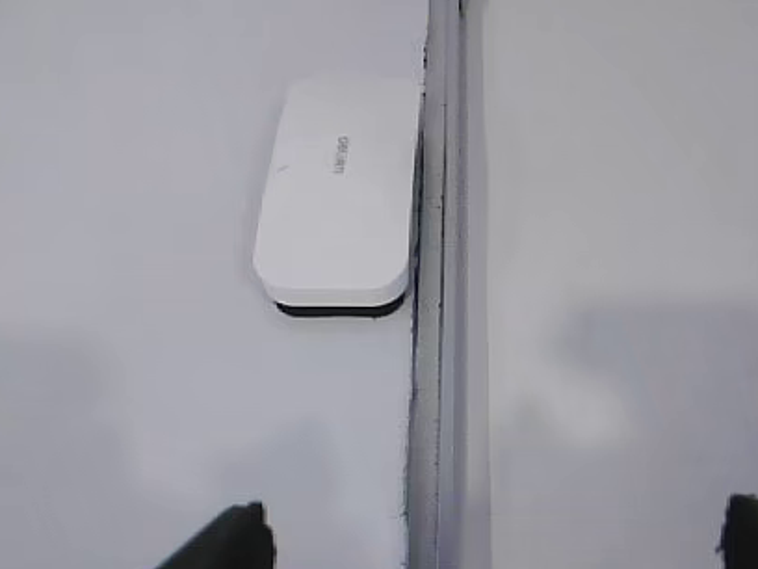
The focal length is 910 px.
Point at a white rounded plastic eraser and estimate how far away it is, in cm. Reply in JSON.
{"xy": [337, 207], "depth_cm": 36.8}
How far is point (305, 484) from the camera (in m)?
0.327
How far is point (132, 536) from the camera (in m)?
0.317
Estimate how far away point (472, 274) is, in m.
0.397
